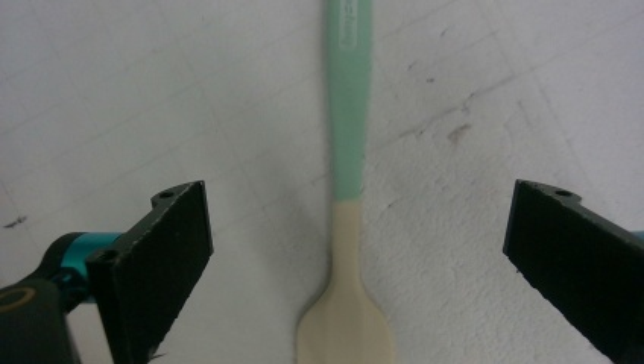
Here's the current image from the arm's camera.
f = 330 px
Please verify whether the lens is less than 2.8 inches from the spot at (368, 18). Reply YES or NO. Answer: NO
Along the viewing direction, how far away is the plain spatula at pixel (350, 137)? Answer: about 139 millimetres
